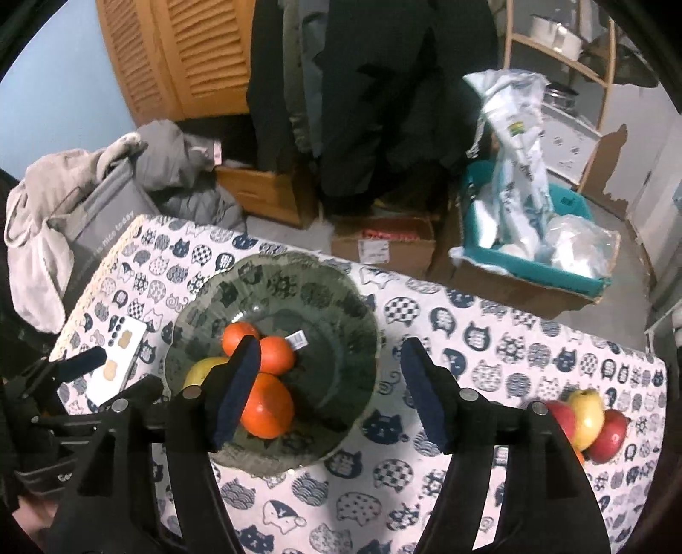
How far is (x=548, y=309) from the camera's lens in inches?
16.05

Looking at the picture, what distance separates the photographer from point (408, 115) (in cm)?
43.1

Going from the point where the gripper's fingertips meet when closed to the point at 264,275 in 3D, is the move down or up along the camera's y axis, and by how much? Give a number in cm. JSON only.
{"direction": "up", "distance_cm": 3.7}

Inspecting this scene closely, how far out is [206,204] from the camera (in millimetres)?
784

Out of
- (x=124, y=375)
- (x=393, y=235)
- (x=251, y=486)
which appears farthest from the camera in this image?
(x=393, y=235)

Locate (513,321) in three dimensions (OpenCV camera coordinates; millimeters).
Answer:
(227, 56, 265)

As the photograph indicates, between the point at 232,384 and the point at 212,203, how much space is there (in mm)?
852

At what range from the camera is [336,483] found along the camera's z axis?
0.638ft

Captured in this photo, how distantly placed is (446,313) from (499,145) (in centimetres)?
31.3

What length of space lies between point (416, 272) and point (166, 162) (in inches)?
30.49

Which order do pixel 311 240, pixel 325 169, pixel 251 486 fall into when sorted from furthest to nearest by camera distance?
pixel 311 240 → pixel 325 169 → pixel 251 486

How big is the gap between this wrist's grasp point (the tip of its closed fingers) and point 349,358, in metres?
0.16

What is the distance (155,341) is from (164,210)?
54.4 cm

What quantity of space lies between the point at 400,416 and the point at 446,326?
112 millimetres

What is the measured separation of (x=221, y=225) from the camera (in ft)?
2.76

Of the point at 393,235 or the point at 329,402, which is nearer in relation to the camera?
the point at 329,402

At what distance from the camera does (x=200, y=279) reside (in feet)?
1.19

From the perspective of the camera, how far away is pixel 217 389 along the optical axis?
0.256ft

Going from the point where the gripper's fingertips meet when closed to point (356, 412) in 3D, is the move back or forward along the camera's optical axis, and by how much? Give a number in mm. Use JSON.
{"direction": "forward", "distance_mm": 106}

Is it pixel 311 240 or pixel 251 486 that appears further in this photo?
pixel 311 240

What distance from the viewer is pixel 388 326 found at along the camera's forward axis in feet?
0.94

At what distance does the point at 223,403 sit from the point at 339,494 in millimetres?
206

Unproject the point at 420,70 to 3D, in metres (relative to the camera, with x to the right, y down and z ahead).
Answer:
(0.155, -0.348, 0.325)

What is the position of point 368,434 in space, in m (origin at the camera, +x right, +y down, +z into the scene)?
(0.037, 0.154, 0.219)

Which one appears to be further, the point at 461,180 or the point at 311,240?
the point at 311,240

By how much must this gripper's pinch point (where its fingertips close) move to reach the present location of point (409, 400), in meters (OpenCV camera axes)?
(0.078, 0.087, 0.101)

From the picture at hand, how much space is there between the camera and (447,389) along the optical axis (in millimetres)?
77
